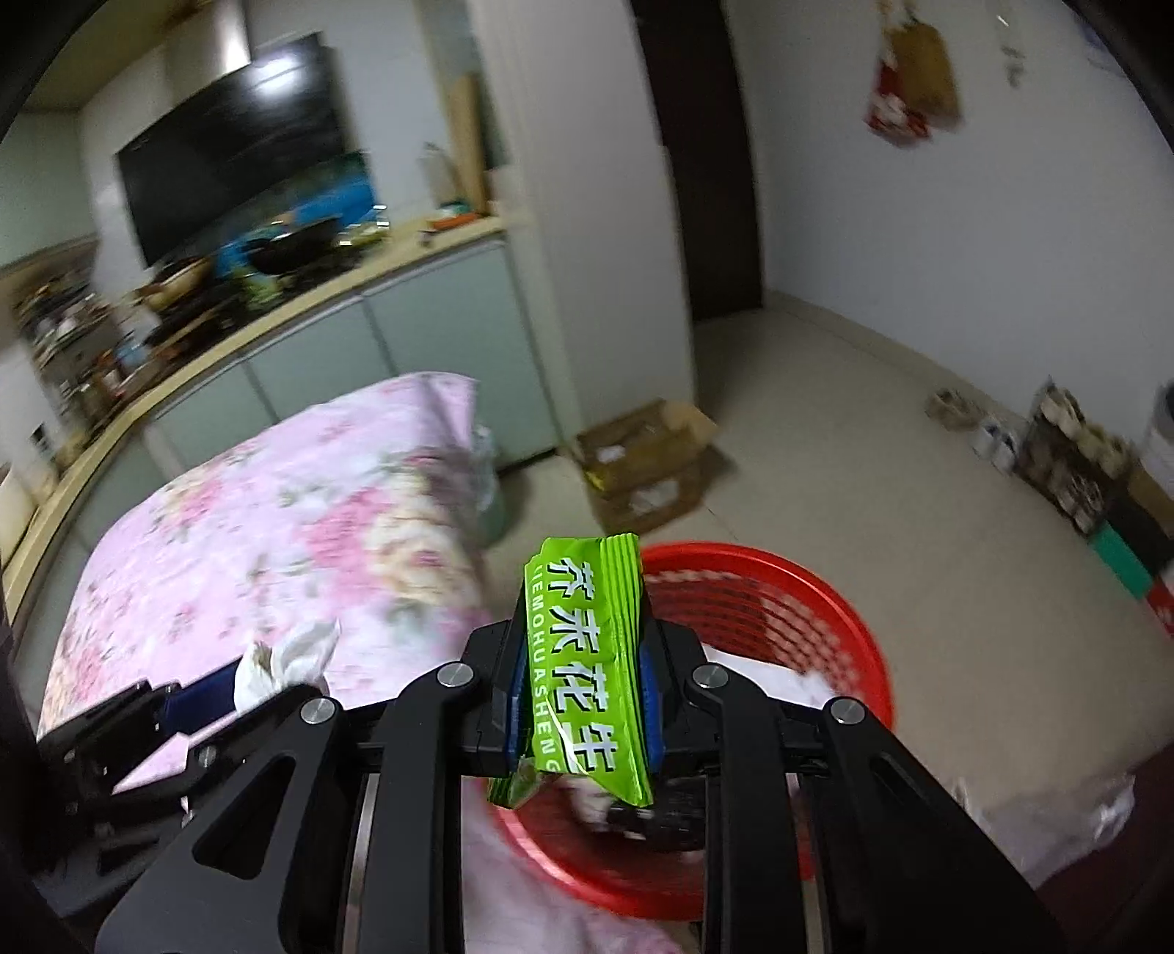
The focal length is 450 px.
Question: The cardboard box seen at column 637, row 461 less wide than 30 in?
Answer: Yes.

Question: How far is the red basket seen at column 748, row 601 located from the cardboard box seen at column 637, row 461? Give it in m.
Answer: ~0.770 m.

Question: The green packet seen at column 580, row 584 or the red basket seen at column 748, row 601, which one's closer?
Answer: The green packet.

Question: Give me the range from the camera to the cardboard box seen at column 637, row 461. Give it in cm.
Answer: ~101.5 cm.

